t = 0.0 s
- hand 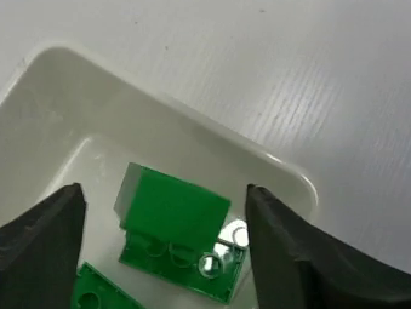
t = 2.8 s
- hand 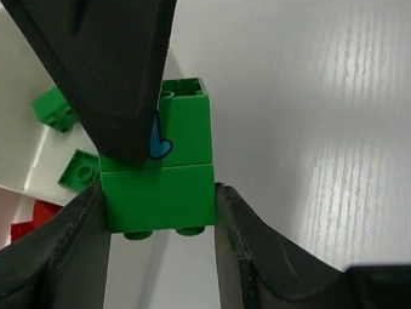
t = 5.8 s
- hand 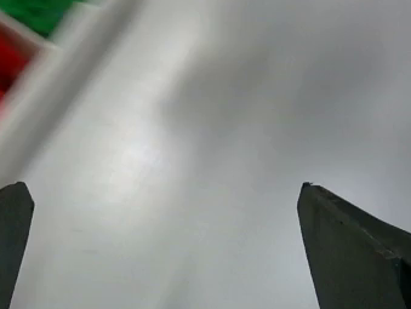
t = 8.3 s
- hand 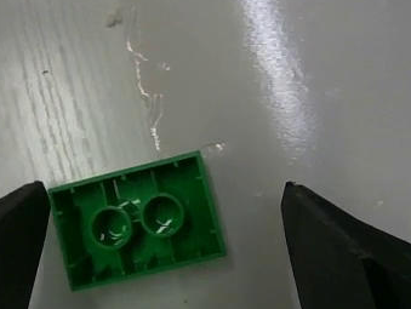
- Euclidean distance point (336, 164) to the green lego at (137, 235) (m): 0.071
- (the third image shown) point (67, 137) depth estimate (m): 0.319
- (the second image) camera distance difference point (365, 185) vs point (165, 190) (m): 0.185
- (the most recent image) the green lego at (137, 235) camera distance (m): 0.148
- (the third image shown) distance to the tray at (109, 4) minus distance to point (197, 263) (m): -0.061
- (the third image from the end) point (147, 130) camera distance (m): 0.122
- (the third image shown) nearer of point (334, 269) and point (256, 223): point (334, 269)
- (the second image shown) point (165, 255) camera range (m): 0.346
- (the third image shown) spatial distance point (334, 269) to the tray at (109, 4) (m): 0.201
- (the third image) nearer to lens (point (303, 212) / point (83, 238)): point (303, 212)
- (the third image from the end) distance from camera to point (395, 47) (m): 0.337
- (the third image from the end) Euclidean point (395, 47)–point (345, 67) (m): 0.036
